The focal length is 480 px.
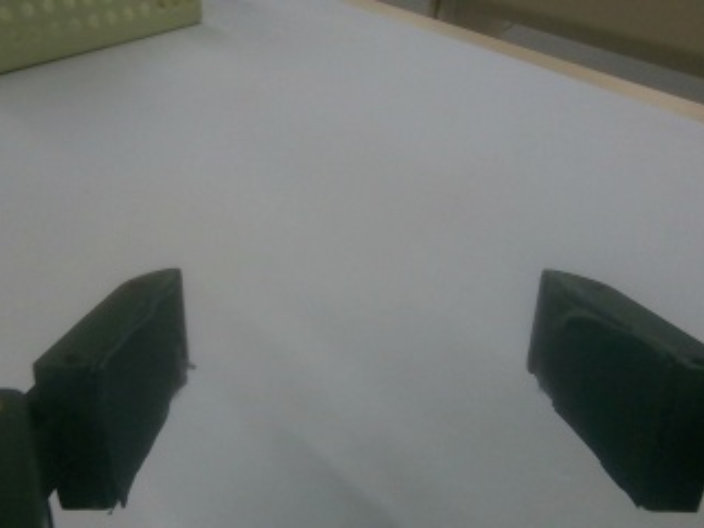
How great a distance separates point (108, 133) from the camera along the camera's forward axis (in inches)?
11.06

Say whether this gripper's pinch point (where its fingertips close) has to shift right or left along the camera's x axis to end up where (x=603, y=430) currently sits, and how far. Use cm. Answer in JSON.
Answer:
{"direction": "right", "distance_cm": 4.0}

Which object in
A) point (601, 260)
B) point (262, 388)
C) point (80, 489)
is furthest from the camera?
point (601, 260)

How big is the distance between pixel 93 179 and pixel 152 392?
0.687 ft

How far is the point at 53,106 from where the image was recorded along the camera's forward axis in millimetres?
298

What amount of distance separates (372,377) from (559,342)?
99 mm

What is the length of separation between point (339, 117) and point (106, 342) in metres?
0.28

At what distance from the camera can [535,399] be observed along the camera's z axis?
17.9 cm

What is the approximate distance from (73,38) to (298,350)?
12.87 inches

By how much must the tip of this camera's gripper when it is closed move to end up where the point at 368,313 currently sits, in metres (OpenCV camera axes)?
(0.006, 0.014, 0.088)

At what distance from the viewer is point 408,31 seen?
1.493ft

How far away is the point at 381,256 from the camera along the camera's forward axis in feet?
0.74

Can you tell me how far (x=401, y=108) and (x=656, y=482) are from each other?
0.30 metres

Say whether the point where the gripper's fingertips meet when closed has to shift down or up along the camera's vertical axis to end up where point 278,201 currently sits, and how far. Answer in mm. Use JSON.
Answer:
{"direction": "up", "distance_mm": 39}

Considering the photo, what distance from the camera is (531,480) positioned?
0.16 m

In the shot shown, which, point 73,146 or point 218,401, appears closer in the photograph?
point 218,401

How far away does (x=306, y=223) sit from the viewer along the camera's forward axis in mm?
239

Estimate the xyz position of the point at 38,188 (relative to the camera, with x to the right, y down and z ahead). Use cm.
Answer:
(-16.4, -4.0, 23.7)

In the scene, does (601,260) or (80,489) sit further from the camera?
(601,260)

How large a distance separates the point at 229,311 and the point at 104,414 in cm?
13.1

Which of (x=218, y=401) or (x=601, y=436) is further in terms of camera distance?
(x=218, y=401)

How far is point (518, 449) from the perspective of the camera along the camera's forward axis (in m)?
0.16

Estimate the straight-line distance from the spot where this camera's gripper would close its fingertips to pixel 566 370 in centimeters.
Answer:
4.7

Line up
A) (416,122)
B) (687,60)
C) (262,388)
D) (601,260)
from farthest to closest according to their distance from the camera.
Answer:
(687,60) > (416,122) > (601,260) > (262,388)

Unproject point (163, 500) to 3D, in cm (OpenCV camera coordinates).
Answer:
(-5.6, 7.1, 13.9)

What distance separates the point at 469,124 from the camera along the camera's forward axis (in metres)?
0.33

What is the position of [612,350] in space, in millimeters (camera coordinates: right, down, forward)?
(40, 14, 77)
